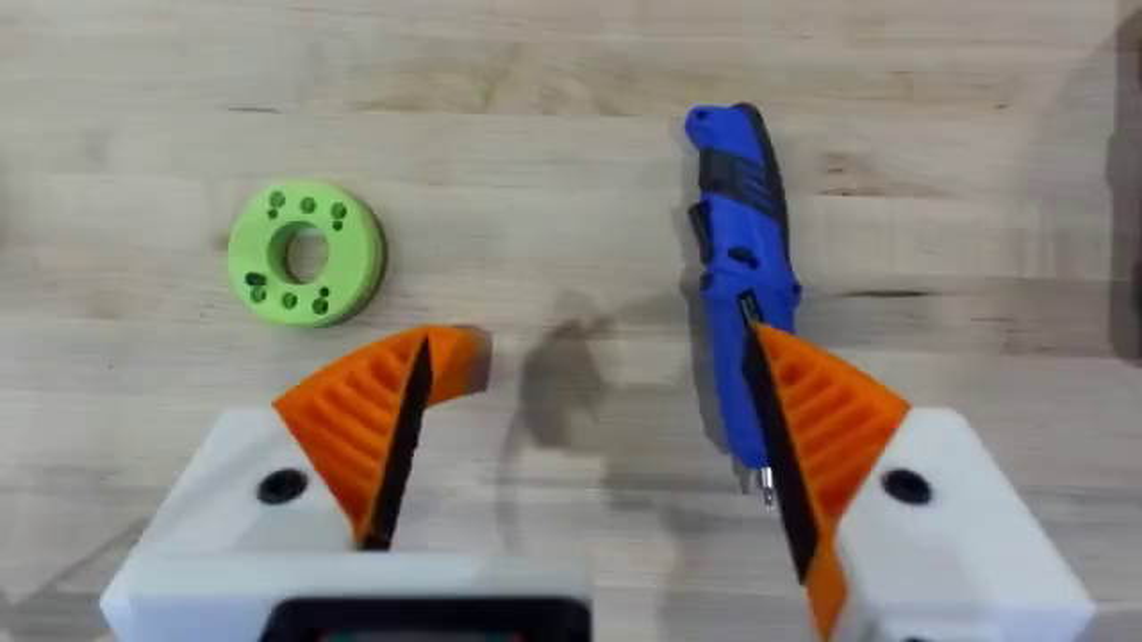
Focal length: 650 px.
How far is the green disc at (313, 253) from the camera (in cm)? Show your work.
Actual span ~ 9.1 cm
Edge pixels: (229, 253), (386, 253)
Apparent span = 386 - 229 = 157 px
Distance from the camera = focal length * actual span / apparent span = 650 * 9.1 / 157 = 37.7 cm
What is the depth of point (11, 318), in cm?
41.4
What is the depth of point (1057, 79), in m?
0.388
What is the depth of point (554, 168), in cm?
40.0
